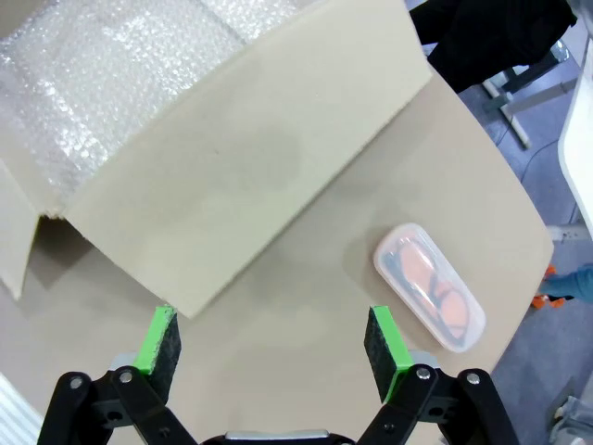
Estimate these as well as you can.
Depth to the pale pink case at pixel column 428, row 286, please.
Somewhere near 34.3 centimetres.
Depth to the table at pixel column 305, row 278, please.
Somewhere near 30.9 centimetres.
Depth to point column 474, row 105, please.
Somewhere near 152.9 centimetres.
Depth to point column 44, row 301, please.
Somewhere near 24.5 centimetres.
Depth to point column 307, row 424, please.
Somewhere near 30.4 centimetres.
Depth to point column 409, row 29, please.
Somewhere near 27.9 centimetres.
